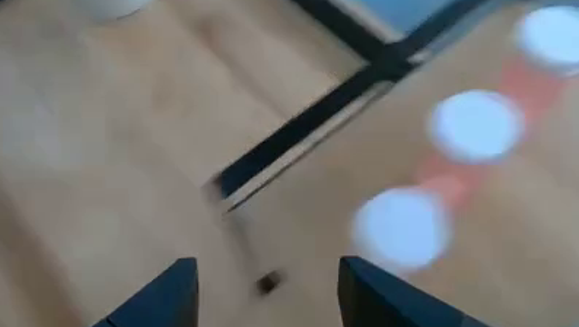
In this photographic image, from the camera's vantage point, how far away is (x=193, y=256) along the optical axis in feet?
1.179

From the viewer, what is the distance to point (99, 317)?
0.337 meters

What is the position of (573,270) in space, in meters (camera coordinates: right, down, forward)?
(0.115, 0.044, 0.205)

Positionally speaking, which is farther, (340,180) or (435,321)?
(340,180)

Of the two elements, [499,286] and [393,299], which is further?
[499,286]

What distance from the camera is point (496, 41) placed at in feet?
0.861

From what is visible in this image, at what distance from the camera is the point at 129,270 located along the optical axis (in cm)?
35.4

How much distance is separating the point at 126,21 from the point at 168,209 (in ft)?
0.726

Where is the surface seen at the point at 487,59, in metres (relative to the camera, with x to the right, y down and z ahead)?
(0.099, -0.052, 0.257)

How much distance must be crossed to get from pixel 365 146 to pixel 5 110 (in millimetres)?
371

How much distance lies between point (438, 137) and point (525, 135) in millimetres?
89

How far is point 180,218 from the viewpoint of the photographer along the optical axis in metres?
0.374

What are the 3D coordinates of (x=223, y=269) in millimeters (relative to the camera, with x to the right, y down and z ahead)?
(-51, 81, 354)

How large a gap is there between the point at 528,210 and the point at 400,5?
0.294 meters

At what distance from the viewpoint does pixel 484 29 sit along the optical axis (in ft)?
0.872

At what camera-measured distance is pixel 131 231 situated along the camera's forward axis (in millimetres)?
369

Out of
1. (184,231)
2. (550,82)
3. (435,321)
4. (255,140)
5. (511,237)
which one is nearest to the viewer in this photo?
(435,321)

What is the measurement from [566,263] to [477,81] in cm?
9.6

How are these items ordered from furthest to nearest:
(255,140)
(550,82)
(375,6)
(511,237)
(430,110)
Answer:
(375,6)
(255,140)
(430,110)
(511,237)
(550,82)

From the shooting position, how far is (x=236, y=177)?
0.192 m

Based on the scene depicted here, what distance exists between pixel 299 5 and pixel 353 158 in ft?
0.944

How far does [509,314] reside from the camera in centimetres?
19.7
